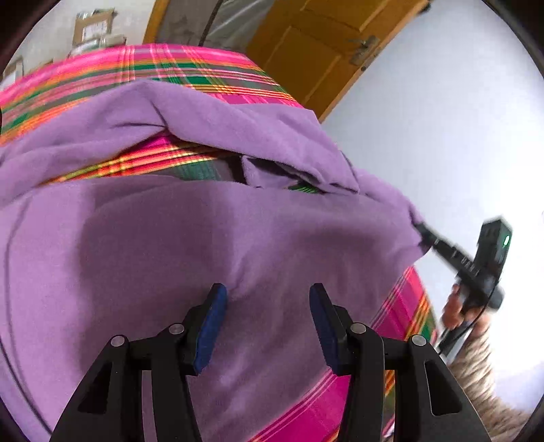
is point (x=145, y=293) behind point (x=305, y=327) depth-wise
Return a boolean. false
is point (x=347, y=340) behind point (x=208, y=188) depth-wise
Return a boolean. false
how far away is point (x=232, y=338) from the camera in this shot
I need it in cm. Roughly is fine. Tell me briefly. 12 cm from the camera.
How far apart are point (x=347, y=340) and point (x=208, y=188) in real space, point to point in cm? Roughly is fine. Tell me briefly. I get 12 cm.
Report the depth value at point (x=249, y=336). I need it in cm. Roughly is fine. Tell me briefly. 13 cm or so.
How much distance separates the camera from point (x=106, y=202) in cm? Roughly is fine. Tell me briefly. Point (x=106, y=202) sits about 11 cm away.
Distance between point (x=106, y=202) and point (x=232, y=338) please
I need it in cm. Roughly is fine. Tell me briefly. About 12 cm.
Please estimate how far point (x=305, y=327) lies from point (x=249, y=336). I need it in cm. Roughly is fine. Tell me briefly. About 4 cm, straight-line.
